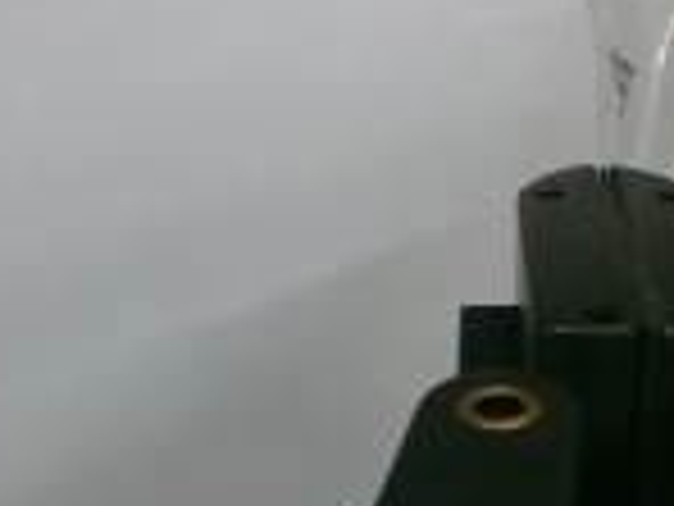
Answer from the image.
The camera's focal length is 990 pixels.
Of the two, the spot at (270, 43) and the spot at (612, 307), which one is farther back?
The spot at (270, 43).
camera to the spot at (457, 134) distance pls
15.1 cm.
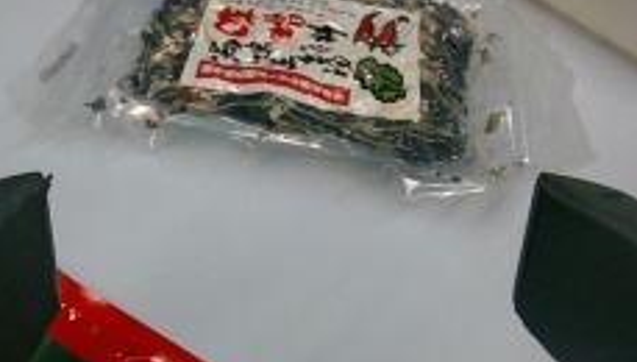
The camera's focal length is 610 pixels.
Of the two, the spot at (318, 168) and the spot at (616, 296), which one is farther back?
The spot at (318, 168).
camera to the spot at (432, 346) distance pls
24.3 cm.
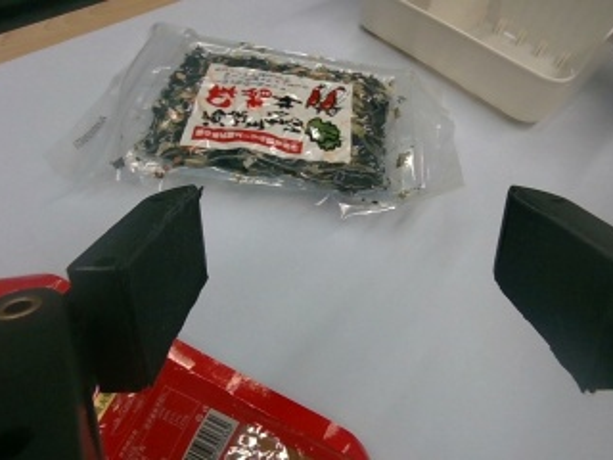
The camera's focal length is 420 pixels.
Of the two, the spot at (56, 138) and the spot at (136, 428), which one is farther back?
The spot at (56, 138).
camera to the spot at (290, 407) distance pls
19.6 cm.
